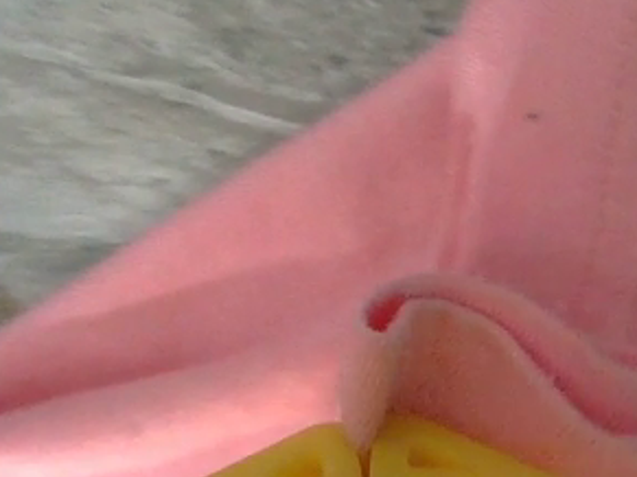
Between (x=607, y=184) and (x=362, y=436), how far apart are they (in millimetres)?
40

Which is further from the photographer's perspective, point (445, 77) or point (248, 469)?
point (445, 77)

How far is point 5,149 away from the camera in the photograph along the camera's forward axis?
0.13m

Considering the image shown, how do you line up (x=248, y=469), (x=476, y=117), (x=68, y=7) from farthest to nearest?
(x=68, y=7) → (x=476, y=117) → (x=248, y=469)

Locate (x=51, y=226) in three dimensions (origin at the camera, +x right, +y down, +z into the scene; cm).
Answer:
(-4.1, -0.2, 13.5)

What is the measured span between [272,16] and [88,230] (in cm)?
4.4

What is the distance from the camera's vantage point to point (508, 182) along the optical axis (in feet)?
0.33

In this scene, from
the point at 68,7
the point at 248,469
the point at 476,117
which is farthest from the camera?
the point at 68,7

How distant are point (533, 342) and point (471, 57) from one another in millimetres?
34

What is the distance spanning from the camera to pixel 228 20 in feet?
0.39

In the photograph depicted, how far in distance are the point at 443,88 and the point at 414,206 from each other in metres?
0.02

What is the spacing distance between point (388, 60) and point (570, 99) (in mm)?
26

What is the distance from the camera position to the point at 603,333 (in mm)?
101

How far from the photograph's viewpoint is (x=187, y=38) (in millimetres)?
120

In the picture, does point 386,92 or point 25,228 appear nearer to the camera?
point 386,92

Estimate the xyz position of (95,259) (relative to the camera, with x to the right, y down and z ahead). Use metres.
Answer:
(-0.034, 0.003, 0.134)

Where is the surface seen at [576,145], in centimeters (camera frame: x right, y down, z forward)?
(3.0, -1.1, 9.8)

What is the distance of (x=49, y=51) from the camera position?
0.13 m

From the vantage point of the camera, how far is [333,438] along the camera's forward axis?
8.9 cm

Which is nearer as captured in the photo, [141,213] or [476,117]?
[476,117]

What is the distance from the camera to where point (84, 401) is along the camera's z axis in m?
0.13

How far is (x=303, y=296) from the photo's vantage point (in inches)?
4.74
